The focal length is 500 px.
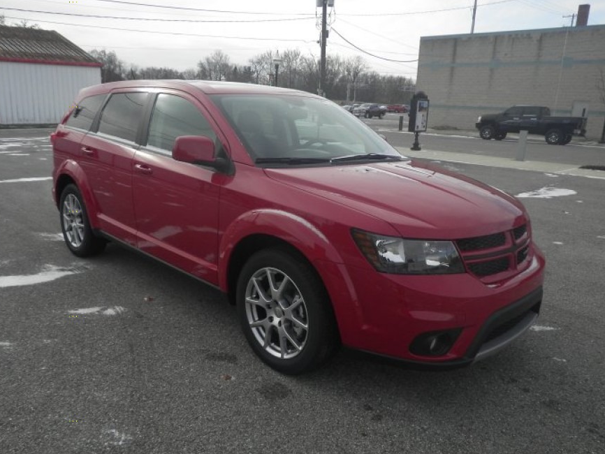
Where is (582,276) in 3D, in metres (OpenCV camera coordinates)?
(2.81, 0.50, 5.13)

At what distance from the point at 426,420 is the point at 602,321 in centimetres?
221

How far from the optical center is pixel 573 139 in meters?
29.8

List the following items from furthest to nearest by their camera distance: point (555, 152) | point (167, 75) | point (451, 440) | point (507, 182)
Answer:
point (167, 75), point (555, 152), point (507, 182), point (451, 440)

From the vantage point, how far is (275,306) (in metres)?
3.02

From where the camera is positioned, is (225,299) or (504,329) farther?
(225,299)

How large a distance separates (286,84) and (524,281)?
70.5m

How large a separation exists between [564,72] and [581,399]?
34.3 meters

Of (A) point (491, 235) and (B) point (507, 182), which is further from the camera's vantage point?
(B) point (507, 182)

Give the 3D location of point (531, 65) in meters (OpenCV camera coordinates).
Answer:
(14.87, -10.52, 33.36)

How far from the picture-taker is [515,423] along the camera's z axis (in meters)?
2.68

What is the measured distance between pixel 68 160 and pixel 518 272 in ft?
14.0

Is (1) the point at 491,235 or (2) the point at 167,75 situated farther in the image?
(2) the point at 167,75

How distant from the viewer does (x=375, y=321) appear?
256 cm

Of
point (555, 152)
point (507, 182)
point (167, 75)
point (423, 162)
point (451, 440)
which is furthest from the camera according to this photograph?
point (167, 75)

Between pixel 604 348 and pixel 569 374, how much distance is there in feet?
1.88

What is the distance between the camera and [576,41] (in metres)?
31.4

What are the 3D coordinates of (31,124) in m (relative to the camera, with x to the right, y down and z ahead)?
(-15.18, -5.72, 27.73)

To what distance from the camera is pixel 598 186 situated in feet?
38.1

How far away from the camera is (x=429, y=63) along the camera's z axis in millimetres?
38130

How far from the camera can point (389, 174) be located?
3.28 meters

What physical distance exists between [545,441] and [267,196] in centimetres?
195

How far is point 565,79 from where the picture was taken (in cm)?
3204
